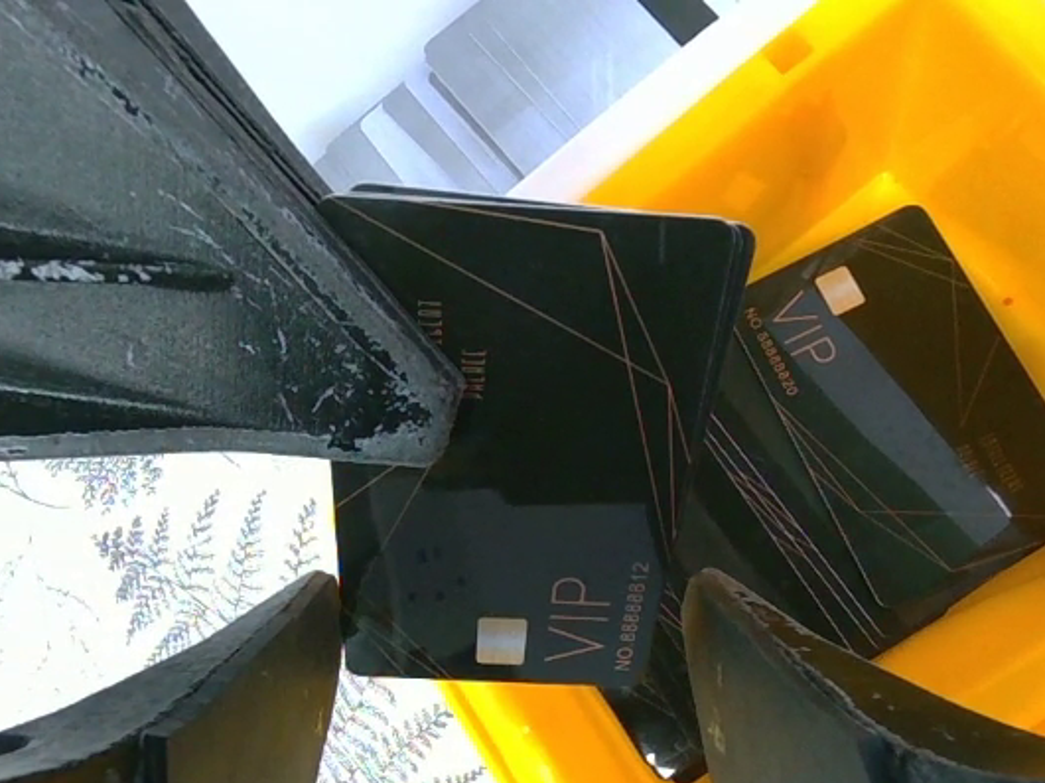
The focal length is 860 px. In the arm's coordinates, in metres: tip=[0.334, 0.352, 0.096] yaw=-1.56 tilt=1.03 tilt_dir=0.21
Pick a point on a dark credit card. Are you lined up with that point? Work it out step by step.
Dark credit card: pixel (505, 543)
Where the gripper would land, going straight down: (512, 587)
Offset right in the picture ~ 0.005 m
Offset up in the picture ~ 0.006 m
Picture right, in the arm's axes = (cos(yaw), sin(yaw)) = (cos(-1.56), sin(-1.56)) = (0.011, -1.000)
Picture up, in the arm's axes = (-sin(yaw), cos(yaw)) = (1.000, 0.011)
Move = offset right * picture right + offset up * picture up = 0.005 * (0.011, -1.000) + 0.006 * (1.000, 0.011) = (0.006, -0.005) m
New position = tip + move = (0.334, 0.352) + (0.006, -0.005) = (0.340, 0.347) m
Length of the move = sqrt(0.006**2 + (-0.005)**2) = 0.008 m
Lined up (within 0.02 m)? 0.008 < 0.02, so yes
